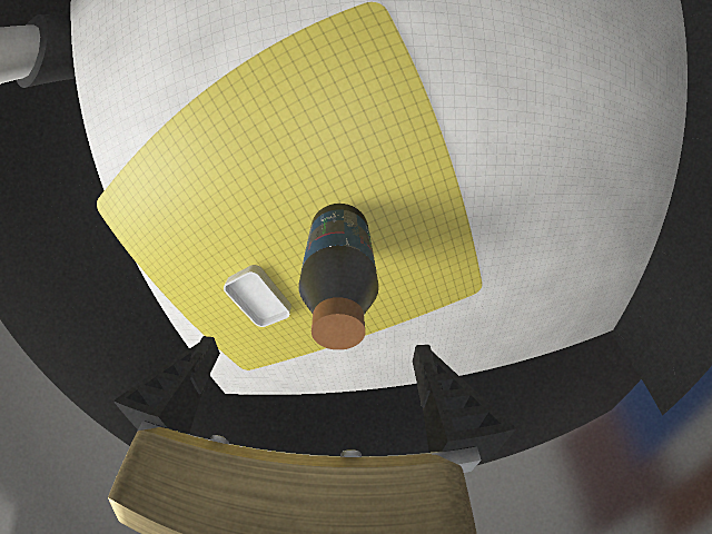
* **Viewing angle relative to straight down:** 35 degrees
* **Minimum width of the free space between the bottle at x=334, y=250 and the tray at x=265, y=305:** 64 mm
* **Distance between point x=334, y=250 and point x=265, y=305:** 163 mm
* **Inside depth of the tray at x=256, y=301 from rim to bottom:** 11 mm
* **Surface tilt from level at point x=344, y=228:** 90 degrees
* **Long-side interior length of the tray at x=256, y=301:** 66 mm
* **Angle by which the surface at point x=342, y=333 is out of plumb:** 90 degrees
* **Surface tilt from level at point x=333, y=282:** 61 degrees
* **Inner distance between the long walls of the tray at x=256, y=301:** 44 mm
